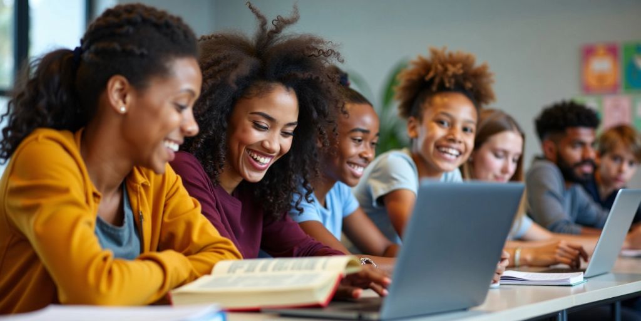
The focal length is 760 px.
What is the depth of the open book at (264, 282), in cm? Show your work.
Endpoints: (168, 294), (338, 287)
True size ≈ 26.6 cm
Size in pixels = sqrt((338 - 168)^2 + (294 - 287)^2) = 170 px
Distance = focal length * true size / size in pixels = 760 * 26.6 / 170 = 118.9 cm
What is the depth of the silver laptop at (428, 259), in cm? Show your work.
Endpoints: (269, 310), (523, 186)
True size ≈ 43.5 cm
Size in pixels = sqrt((523 - 269)^2 + (310 - 186)^2) = 283 px
Distance = focal length * true size / size in pixels = 760 * 43.5 / 283 = 116.8 cm
